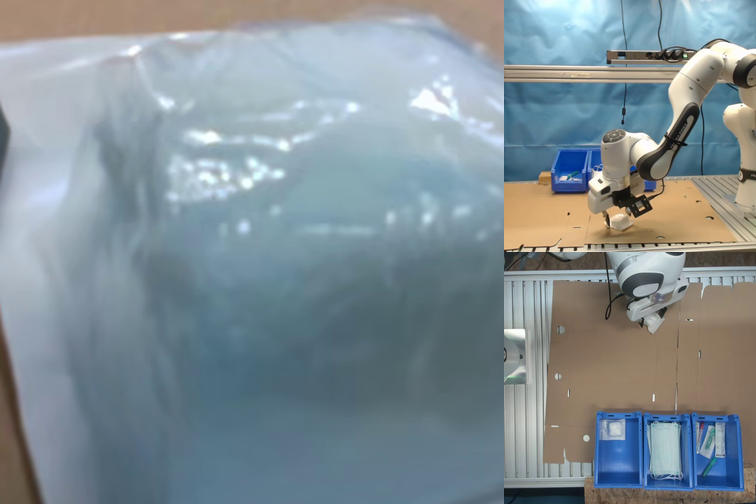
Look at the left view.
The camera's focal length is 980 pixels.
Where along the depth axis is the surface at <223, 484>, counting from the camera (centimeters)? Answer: approximately 8.6 cm
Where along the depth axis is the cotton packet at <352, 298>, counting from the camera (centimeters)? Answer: approximately 8.0 cm
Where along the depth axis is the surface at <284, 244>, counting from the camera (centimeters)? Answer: approximately 8.1 cm
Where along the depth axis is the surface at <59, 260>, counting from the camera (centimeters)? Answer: approximately 11.3 cm
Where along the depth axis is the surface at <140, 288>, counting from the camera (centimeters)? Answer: approximately 8.9 cm
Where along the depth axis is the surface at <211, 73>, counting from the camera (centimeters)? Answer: approximately 9.9 cm
